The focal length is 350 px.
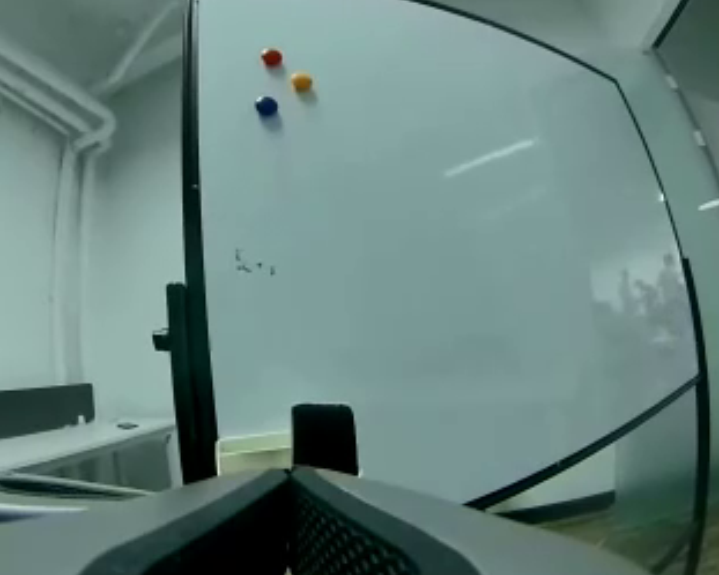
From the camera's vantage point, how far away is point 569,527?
144.0 centimetres

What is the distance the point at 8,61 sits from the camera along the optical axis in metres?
1.11

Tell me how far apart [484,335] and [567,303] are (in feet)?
0.67

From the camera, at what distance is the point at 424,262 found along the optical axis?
1.508 ft

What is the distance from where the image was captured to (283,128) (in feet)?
1.38

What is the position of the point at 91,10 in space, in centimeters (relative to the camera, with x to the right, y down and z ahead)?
(-174.9, -199.0, 160.4)

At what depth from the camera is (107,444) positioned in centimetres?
127.8

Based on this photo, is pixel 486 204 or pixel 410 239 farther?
pixel 486 204

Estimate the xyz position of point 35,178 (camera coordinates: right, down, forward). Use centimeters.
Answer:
(-202.4, -73.5, 159.8)

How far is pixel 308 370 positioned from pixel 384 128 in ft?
1.16

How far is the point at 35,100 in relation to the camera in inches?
54.87

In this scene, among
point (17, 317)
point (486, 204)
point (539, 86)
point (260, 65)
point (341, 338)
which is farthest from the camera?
point (17, 317)

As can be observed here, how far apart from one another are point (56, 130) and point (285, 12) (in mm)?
2429

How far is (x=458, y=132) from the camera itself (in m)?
0.55

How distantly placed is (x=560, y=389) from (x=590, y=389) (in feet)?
0.29

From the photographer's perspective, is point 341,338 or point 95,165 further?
point 95,165

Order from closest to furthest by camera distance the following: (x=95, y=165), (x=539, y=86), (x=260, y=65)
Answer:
(x=260, y=65)
(x=539, y=86)
(x=95, y=165)

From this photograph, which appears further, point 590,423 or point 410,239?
point 590,423

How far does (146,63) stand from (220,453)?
2.97 meters

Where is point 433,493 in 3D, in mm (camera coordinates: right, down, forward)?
(99, 252, 398)

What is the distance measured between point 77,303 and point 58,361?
16.24 inches

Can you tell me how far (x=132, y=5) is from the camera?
5.703 feet

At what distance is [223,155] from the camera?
38.2cm
